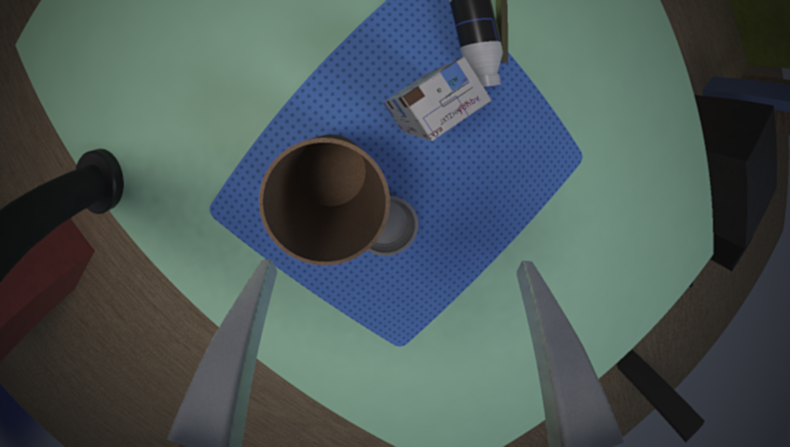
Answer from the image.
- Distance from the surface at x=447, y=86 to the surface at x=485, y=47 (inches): 5
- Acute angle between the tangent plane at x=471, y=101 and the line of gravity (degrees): 90
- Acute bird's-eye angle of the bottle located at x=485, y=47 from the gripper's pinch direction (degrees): 78
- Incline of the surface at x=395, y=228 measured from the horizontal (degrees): 0
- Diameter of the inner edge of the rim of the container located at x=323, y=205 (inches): 4
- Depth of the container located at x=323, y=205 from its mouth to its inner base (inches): 6
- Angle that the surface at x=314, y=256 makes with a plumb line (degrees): 3
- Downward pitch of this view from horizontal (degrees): 69
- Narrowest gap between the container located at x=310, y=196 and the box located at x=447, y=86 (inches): 2
